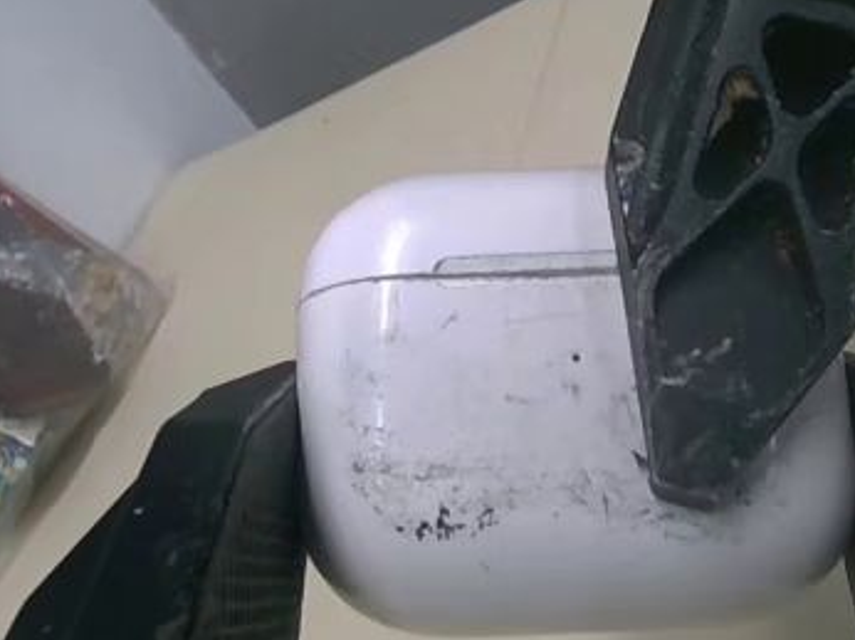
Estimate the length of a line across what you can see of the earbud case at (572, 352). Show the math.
True span ~ 4.2 cm
Opposite edges: (565, 170), (584, 629)
Span in the image = sqrt((584 - 565)**2 + (629 - 170)**2) = 459 px
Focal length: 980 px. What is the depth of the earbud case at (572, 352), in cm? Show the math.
Distance = focal length * true span / span in the image = 980 * 4.2 / 459 = 9.0 cm
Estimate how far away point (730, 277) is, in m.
0.08
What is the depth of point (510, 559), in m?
0.08
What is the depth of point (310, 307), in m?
0.09
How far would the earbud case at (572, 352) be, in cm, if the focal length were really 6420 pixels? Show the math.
Distance = focal length * true span / span in the image = 6420 * 4.2 / 459 = 58.7 cm
